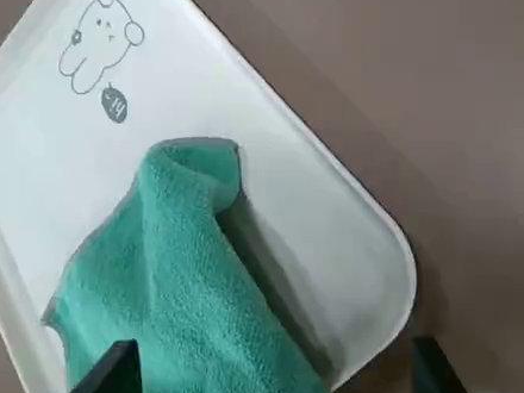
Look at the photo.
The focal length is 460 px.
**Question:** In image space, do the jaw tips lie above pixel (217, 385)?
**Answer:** yes

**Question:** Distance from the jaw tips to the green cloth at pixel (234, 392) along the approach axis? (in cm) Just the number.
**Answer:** 1.1

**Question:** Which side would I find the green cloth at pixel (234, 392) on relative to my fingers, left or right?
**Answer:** left

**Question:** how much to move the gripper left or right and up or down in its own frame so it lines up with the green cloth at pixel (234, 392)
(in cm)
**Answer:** 1.8 left / 2.5 down

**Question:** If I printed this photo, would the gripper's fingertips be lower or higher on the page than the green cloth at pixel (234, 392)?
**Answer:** higher

